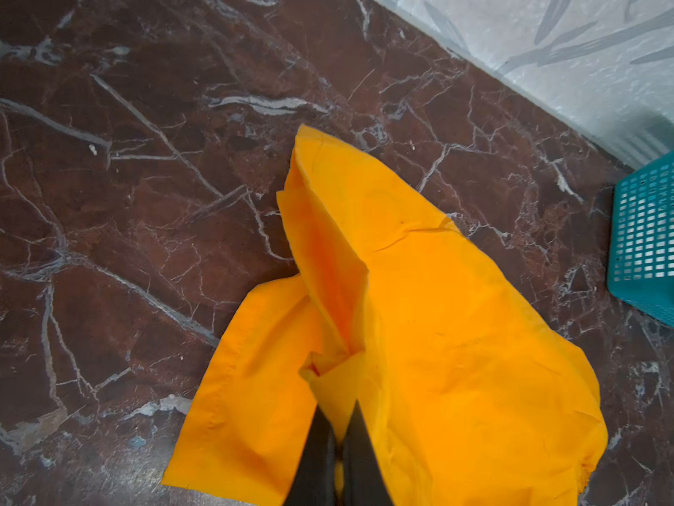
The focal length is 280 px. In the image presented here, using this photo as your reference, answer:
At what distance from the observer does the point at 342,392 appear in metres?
0.090

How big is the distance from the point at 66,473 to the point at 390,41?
1.671ft

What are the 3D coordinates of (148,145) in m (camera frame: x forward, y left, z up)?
(0.258, 0.169, 0.090)

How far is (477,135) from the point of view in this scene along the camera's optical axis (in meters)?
0.392

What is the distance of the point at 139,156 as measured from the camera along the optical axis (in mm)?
255

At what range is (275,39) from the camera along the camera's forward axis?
0.309 meters

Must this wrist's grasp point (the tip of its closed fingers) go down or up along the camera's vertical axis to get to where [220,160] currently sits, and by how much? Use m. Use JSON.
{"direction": "up", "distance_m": 0.134}

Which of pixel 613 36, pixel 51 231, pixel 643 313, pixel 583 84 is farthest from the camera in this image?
pixel 643 313

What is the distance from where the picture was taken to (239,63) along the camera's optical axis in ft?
0.963

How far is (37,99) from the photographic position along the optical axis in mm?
236

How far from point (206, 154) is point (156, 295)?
129mm

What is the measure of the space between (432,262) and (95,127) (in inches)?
13.16

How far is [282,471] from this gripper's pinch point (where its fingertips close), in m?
0.197

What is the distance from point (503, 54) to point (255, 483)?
0.587 metres

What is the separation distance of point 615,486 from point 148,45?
785mm

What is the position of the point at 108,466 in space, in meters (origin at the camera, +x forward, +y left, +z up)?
(0.225, 0.177, -0.155)

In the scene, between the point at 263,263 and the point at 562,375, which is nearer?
the point at 263,263

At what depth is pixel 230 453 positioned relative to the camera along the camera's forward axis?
0.240 meters

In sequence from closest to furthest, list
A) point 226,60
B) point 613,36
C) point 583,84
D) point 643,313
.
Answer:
1. point 226,60
2. point 613,36
3. point 583,84
4. point 643,313

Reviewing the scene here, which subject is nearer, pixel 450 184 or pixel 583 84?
pixel 450 184

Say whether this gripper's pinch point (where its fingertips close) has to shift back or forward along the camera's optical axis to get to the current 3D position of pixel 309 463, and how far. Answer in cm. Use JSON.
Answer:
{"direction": "back", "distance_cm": 2.7}

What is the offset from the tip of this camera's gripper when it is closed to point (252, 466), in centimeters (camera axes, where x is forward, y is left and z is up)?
(14.6, 7.2, -11.7)

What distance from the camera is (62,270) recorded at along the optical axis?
0.229 m

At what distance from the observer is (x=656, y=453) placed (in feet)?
1.467

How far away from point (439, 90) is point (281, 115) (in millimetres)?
222

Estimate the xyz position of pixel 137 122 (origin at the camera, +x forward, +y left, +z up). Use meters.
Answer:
(0.257, 0.178, 0.109)

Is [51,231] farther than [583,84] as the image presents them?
No
